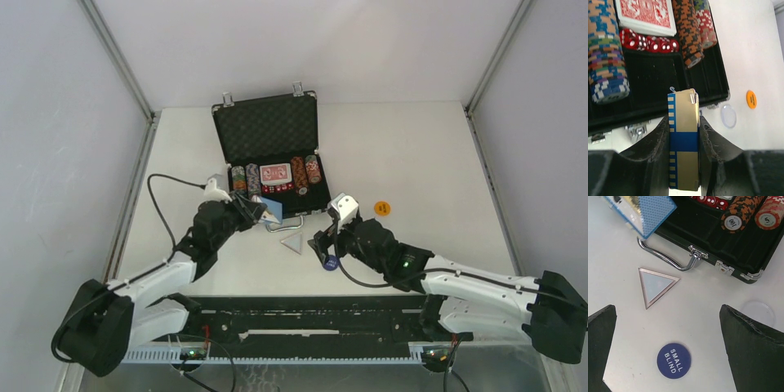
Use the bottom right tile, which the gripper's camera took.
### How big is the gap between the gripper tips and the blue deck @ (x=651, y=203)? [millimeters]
162

